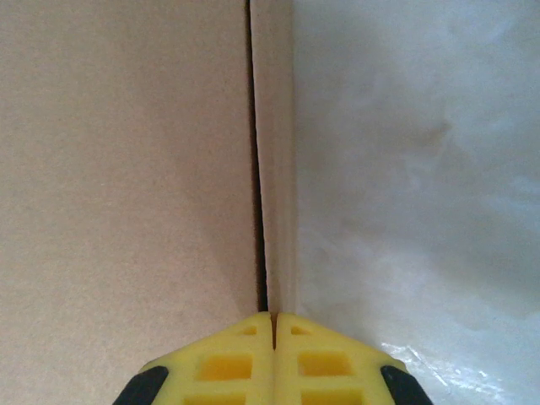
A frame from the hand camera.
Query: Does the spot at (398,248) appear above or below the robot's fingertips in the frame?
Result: above
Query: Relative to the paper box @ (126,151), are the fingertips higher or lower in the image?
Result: lower
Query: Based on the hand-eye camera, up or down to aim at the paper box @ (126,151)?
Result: up
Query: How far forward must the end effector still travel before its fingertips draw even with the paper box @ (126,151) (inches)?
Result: 2.2 inches
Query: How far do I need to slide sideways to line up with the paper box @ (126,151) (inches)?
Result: 2.2 inches to the left
